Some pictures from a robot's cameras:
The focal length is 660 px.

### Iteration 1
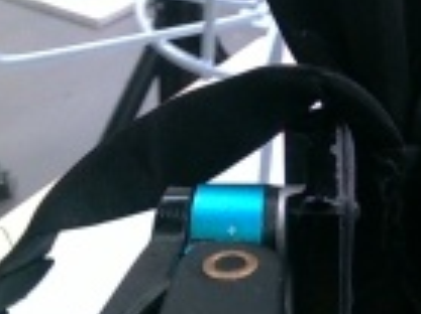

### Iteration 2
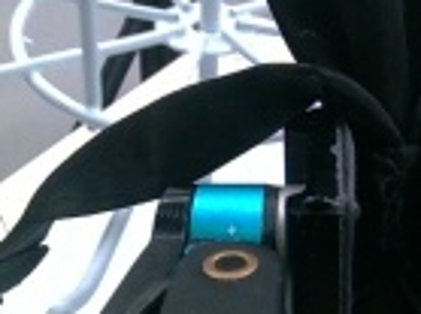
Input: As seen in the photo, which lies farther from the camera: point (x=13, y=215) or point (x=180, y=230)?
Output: The farther one is point (x=13, y=215).
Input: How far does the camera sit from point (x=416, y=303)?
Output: That's 0.09 m.
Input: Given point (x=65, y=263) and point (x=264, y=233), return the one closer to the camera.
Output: Point (x=264, y=233).
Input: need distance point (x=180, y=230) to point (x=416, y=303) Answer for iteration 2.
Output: Looks like 0.04 m.
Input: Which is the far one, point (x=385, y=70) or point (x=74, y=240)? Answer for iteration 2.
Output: My answer is point (x=74, y=240).
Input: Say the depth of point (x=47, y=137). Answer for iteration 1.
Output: Its depth is about 1.68 m.
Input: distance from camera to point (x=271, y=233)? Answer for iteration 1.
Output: It's roughly 0.08 m from the lens.
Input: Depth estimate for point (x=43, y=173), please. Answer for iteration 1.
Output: Roughly 1.56 m.
